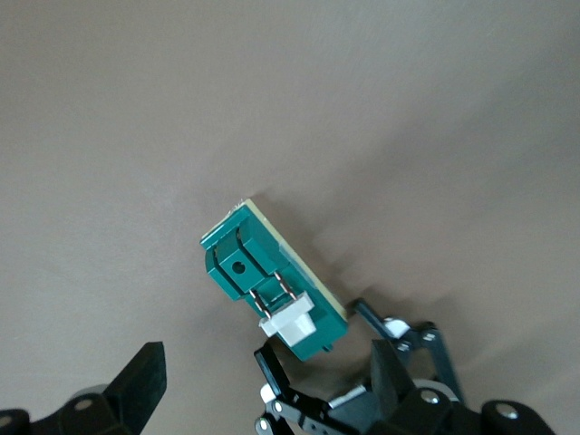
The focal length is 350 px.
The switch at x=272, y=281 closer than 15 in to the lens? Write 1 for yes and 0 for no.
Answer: 1
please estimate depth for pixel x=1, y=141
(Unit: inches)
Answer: 11 in
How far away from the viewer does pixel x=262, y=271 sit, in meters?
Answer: 0.23 m
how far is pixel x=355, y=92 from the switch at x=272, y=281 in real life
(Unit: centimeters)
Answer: 14 cm
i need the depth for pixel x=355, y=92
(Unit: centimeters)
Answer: 24 cm
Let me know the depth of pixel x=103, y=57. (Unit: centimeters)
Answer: 25 cm
